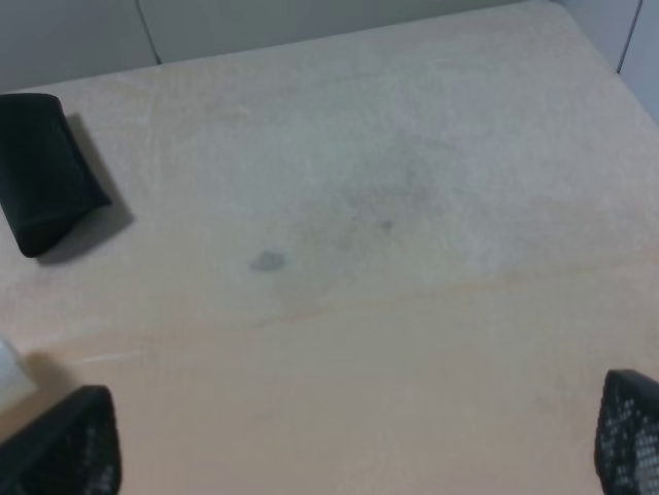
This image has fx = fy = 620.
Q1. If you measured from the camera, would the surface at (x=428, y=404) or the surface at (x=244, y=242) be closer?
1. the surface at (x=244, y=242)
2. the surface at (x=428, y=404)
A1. 2. the surface at (x=428, y=404)

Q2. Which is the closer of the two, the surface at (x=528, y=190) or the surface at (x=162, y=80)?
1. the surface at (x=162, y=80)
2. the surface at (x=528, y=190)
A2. 2. the surface at (x=528, y=190)

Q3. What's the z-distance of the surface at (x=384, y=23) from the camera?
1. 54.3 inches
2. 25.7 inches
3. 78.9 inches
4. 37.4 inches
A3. 2. 25.7 inches

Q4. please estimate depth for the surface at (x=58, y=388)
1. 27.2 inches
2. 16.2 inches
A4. 2. 16.2 inches

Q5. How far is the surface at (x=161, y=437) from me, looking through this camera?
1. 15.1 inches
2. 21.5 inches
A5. 1. 15.1 inches

